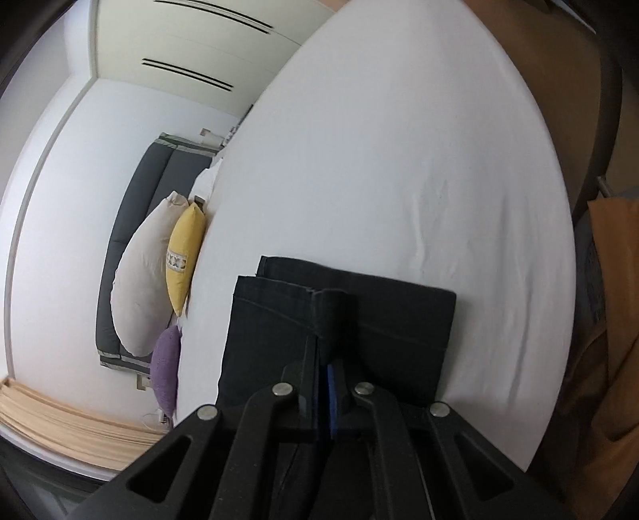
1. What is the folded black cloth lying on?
The folded black cloth is lying on the white bed sheet.
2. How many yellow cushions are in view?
One
3. Give an estimate of the distance between the yellow cushion at column 184, row 256 and the big cream pillow at column 139, row 288. In m, please.
That's roughly 0.485 metres.
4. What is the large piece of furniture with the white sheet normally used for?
It is normally used for sleeping or resting on.
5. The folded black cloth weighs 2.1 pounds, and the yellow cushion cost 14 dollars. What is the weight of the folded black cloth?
The folded black cloth weighs 2.1 pounds.
